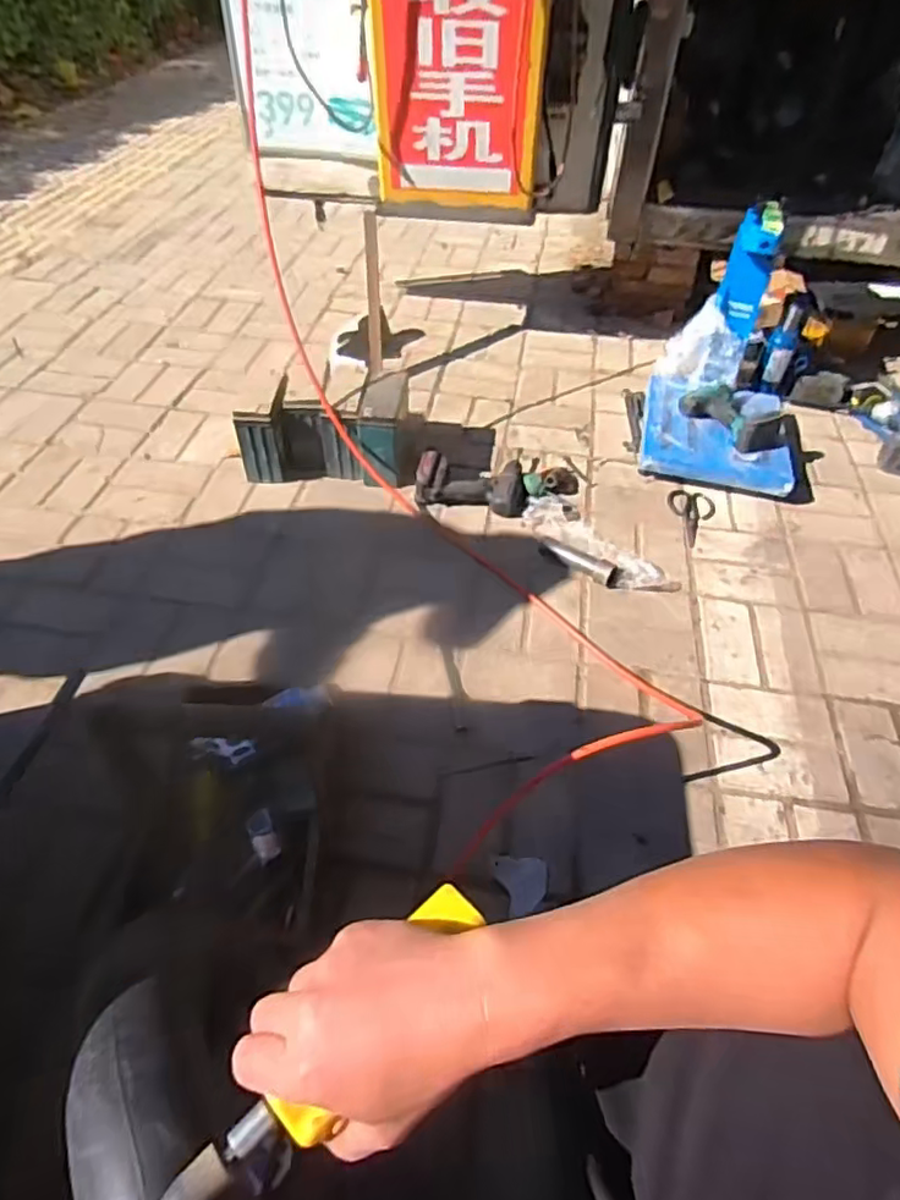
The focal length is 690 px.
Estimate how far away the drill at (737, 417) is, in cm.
148.6
